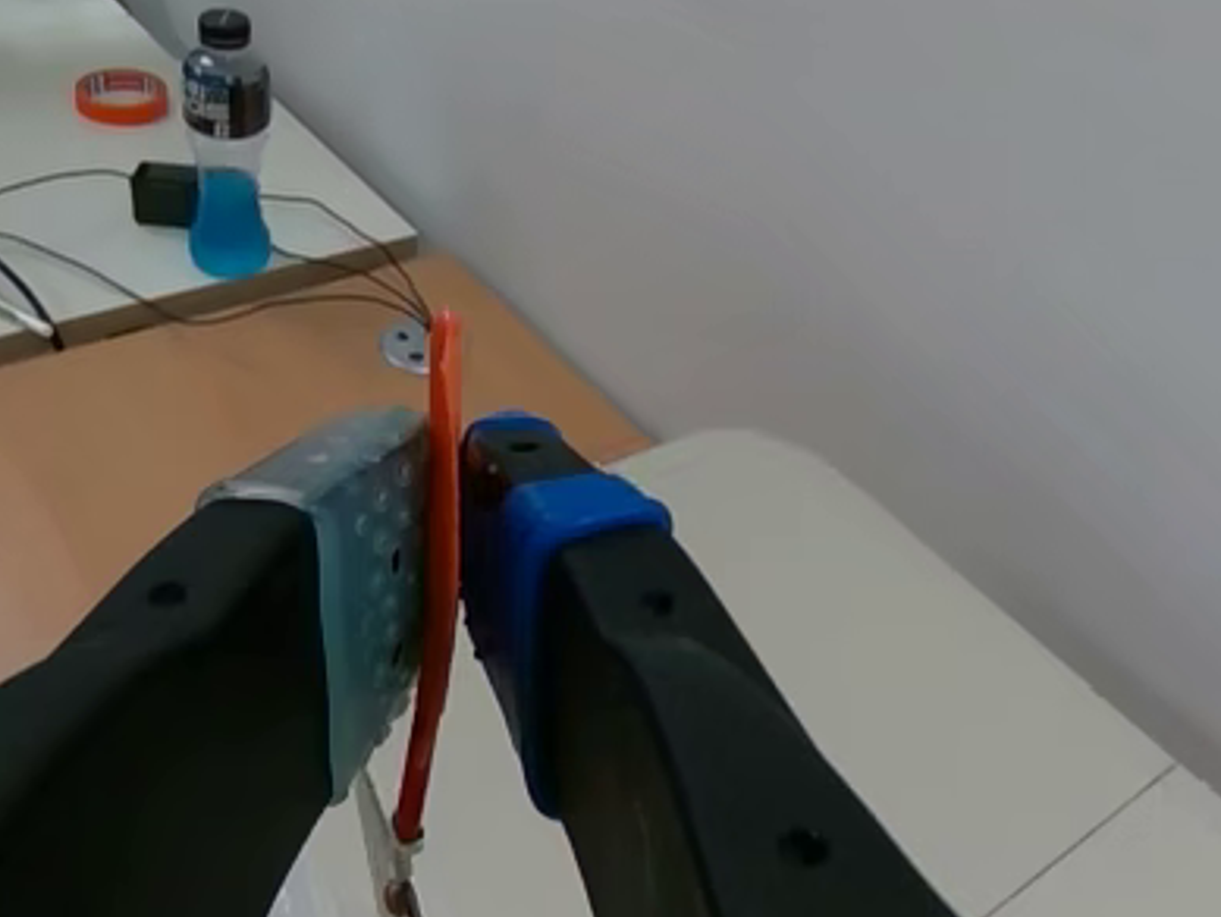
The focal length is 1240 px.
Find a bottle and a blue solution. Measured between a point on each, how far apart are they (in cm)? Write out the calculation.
Bottle: pixel (224, 83), depth ~ 93.9 cm
Blue solution: pixel (224, 240), depth ~ 104.6 cm
Difference across the image ~ 10.8 cm
Depth difference = 104.6 - 93.9 = 10.7 cm
Total distance = sqrt(difference across the image**2 + depth difference**2) = sqrt(10.8**2 + 10.7**2) = 15.2 cm
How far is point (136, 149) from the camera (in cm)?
117.0
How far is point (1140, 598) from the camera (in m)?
0.679
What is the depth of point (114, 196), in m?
1.103
